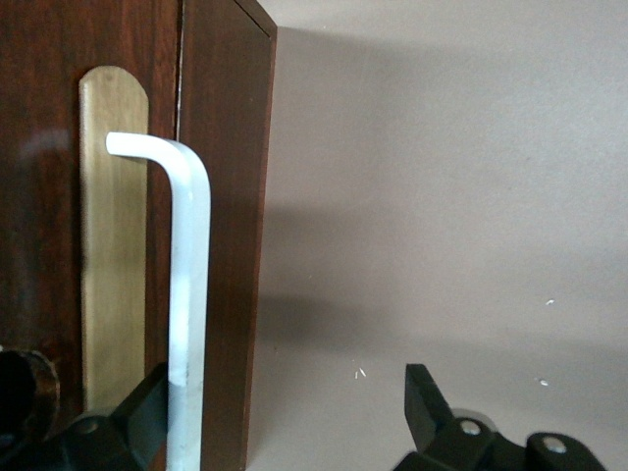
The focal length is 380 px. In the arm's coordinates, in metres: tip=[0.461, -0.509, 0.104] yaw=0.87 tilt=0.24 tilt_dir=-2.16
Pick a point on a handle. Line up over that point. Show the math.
Handle: at (182, 164)
Where the gripper would land: (340, 307)
Error right in the image ≈ -0.021 m
Error up in the image ≈ 0.091 m
Image right, in the arm's axes = (cos(yaw), sin(yaw)) = (cos(0.87), sin(0.87)) = (0.645, 0.764)
Image up, in the arm's axes = (-sin(yaw), cos(yaw)) = (-0.764, 0.645)
Move = error right × image right + error up × image up = -0.021 × (0.645, 0.764) + 0.091 × (-0.764, 0.645) = (-0.083, 0.043) m
Target = tip + move = (0.461, -0.509) + (-0.083, 0.043) = (0.378, -0.466) m
Length of the move = √((-0.083)² + 0.043²) = 0.093 m
Lined up before moving (within 0.02 m)? 0.093 ≥ 0.02, so no
